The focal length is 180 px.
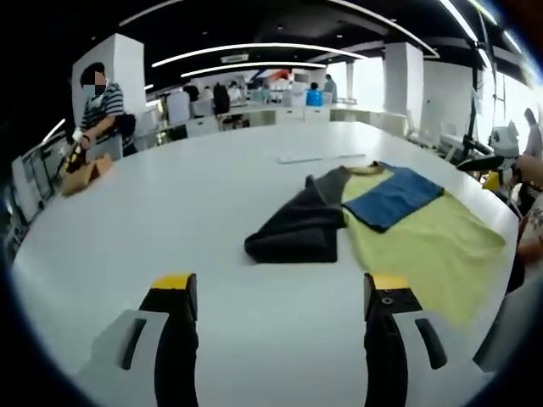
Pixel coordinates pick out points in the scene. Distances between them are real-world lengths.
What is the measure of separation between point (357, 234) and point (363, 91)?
5740 mm

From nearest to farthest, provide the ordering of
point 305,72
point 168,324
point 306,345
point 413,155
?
point 168,324 < point 306,345 < point 413,155 < point 305,72

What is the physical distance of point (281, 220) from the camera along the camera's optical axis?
26.5 centimetres

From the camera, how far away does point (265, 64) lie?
16.024ft

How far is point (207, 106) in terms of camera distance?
75.07 inches

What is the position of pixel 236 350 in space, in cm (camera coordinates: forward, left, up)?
(12.5, 4.1, -14.6)

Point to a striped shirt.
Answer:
[97,106]

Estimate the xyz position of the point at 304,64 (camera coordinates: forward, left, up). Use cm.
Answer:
(500.0, -89.3, 484.5)

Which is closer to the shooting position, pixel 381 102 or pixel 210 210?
pixel 210 210

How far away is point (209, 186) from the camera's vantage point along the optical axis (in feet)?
1.30

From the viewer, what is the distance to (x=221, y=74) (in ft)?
15.63

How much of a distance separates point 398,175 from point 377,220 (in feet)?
0.71

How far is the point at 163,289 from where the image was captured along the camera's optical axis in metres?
0.08

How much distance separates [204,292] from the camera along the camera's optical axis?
0.605 ft

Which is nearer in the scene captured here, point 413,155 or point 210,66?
point 413,155

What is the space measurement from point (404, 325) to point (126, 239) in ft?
1.37

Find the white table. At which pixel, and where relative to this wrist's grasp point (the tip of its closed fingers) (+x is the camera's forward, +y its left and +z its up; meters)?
(170, 220), offset (0.176, 0.207, 0.011)

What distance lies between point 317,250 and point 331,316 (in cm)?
9.0

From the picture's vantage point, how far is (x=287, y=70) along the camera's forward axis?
5086mm

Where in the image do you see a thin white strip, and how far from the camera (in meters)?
(322, 158), 0.504 meters
